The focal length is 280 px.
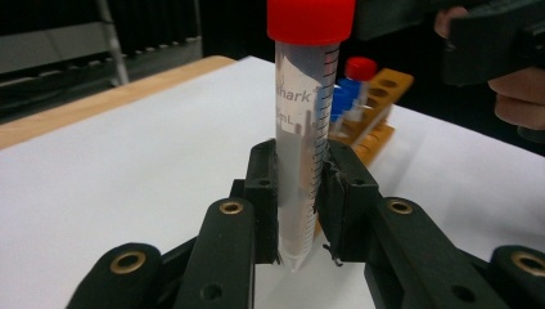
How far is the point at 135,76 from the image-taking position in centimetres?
189.1

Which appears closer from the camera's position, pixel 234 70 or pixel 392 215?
pixel 392 215

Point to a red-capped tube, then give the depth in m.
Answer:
[305,129], 0.077 m

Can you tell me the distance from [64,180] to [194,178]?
126mm

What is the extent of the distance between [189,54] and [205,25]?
0.945m

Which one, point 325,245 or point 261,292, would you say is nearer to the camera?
point 261,292

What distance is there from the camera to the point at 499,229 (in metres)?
0.265

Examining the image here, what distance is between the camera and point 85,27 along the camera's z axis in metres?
1.463

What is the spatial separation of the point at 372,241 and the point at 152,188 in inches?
9.70

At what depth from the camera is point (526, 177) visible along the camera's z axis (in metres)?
0.330

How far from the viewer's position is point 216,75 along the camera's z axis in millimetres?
494

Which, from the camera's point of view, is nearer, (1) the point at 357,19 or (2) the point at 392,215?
(2) the point at 392,215

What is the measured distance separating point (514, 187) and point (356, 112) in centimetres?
23.6

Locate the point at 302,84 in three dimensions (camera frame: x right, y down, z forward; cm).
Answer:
(0.7, -1.7, 6.9)

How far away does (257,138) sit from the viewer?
13.94 inches

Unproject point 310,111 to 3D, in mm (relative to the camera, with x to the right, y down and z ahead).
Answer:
(10, -11, 74)

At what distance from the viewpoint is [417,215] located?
0.226 ft

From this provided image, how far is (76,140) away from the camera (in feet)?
1.063
